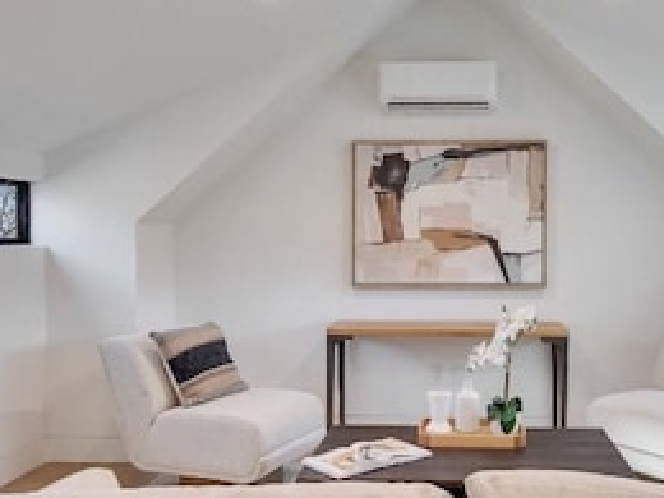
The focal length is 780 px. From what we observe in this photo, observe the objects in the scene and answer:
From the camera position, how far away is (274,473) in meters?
3.83

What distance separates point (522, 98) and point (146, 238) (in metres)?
2.29

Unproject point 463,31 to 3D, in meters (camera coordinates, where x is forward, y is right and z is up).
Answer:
(4.50, 0.79, 1.27)

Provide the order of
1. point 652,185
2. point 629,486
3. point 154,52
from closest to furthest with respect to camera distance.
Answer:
point 629,486
point 154,52
point 652,185

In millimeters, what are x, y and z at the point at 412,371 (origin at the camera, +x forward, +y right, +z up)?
(4587, 494, -729)

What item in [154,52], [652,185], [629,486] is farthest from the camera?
[652,185]

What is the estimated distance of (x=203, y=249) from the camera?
191 inches

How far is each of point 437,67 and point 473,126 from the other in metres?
0.43

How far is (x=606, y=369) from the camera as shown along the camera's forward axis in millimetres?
4405

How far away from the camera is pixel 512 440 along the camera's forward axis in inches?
114

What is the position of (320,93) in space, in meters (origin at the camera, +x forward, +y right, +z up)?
(4.68, -0.05, 0.93)

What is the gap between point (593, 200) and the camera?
4.42 meters

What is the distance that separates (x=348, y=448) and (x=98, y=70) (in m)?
2.03

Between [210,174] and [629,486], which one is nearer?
[629,486]

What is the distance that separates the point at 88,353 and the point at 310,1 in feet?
7.31

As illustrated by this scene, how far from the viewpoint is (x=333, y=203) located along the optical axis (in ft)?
15.4

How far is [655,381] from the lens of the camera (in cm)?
398

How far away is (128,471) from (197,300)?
1062 mm

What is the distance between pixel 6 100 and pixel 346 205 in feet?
6.13

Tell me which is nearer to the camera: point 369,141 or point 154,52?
point 154,52

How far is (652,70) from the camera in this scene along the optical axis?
12.7 feet

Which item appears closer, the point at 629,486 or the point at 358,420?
the point at 629,486

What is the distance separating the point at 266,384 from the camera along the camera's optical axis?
15.6ft
